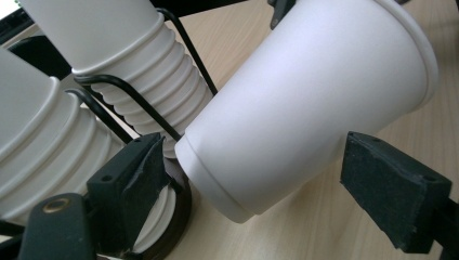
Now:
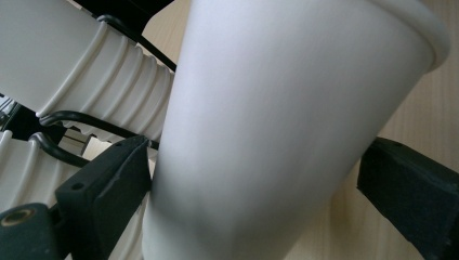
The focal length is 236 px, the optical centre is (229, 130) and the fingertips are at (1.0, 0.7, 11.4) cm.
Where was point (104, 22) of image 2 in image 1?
[161, 13]
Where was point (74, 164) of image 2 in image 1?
[107, 124]
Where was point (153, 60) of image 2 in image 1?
[189, 58]
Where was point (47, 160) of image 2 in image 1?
[84, 115]
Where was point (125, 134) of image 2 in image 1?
[152, 113]
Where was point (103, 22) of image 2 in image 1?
[160, 13]
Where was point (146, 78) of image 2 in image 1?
[183, 71]
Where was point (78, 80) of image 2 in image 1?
[132, 53]
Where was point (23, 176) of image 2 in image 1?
[65, 126]
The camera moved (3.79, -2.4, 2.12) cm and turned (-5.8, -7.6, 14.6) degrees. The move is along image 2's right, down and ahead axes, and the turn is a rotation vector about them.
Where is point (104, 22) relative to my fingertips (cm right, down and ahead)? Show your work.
Same point in image 1: (161, 13)
Lens distortion: small
Without the rotation = (161, 13) rotated by (5.8, 7.6, -14.6) degrees = (161, 5)
Parallax in x = 161 - 104 = 57 px
Pixels from centre = 161 - 229 = -68 px
Depth = (focal length × move right - pixels from centre × move ahead) / parallax = (236 × 3.79 - (-68) × 2.12) / 57 = (894.44 - (-144.16)) / 57 = 1038.6 / 57 = 18.2 cm
Right of the camera ≈ -9.8 cm
Down from the camera ≈ -8.4 cm
From the fingertips = (right, down, depth) - fingertips = (-9.8, -8.4, 18.2) - (1.0, 0.7, 11.4) = (-10.8, -9.1, 6.8) cm
Between the fingers? no
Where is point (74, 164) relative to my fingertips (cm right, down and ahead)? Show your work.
Same point in image 1: (107, 124)
Lens distortion: small
Without the rotation = (107, 124) rotated by (5.8, 7.6, -14.6) degrees = (143, 127)
Parallax in x = 143 - 74 = 69 px
Pixels from centre = 143 - 229 = -86 px
Depth = (focal length × move right - pixels from centre × move ahead) / parallax = (236 × 3.79 - (-86) × 2.12) / 69 = (894.44 - (-182.32)) / 69 = 1076.76 / 69 = 15.6 cm
Right of the camera ≈ -10.4 cm
Down from the camera ≈ 2.3 cm
From the fingertips = (right, down, depth) - fingertips = (-10.4, 2.3, 15.6) - (1.0, 0.7, 11.4) = (-11.4, 1.6, 4.2) cm
Between the fingers? no
